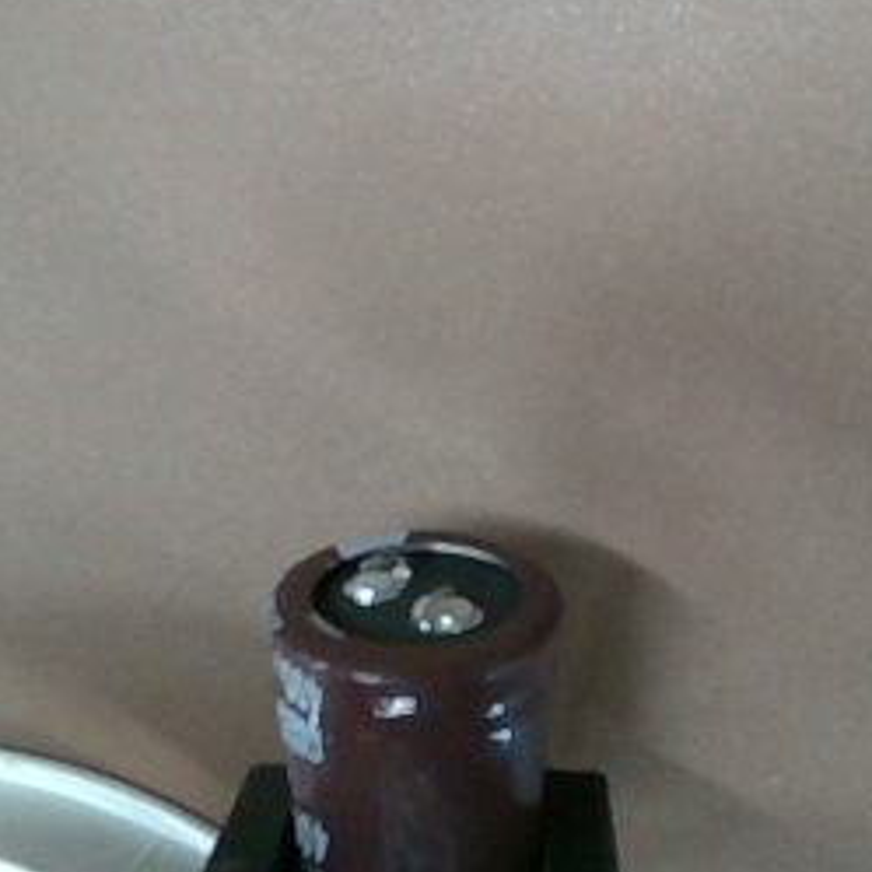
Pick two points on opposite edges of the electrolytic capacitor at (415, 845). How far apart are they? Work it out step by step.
Physical span ≈ 2.4 cm
Opposite edges: (299, 845), (541, 845)
Apparent span = 541 - 299 = 242 px
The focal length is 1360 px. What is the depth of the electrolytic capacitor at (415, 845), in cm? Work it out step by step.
Depth = focal length × physical span / apparent span = 1360 × 2.4 / 242 = 13.5 cm
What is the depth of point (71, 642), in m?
0.18
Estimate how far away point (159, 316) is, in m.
0.17
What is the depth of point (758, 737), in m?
0.16
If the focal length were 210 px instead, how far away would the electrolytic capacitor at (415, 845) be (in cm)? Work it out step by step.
Depth = focal length × physical span / apparent span = 210 × 2.4 / 242 = 2.1 cm
